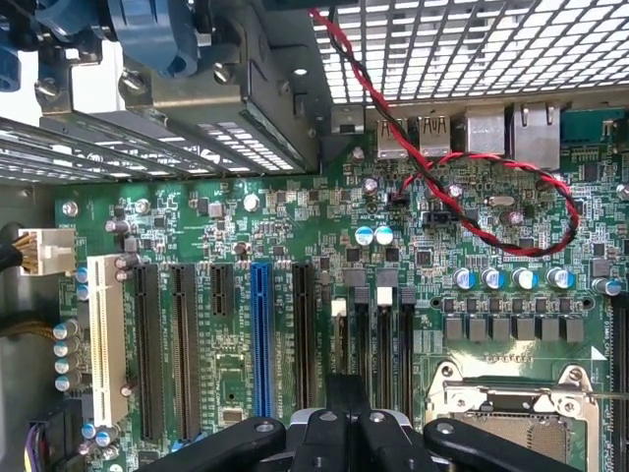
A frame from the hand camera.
Question: I'd like the distance from the camera to the spot at x=158, y=159. Use inches. Number only.
Answer: 6.0

Question: how far is it the spot at x=168, y=217 to the spot at x=32, y=21
Use inches. Number only.
Answer: 4.9

Question: Where along the depth axis is the spot at x=278, y=345, counting from the camera? Use inches. Number only.
Answer: 7.7

Question: depth of the spot at x=562, y=19
Use inches. Number only.
Answer: 3.5

Question: What distance separates the spot at x=449, y=20 from the camera? Use inches. Number only.
Answer: 3.5

Question: what depth is the spot at x=614, y=187 at
Use inches. Number only.
Answer: 6.8

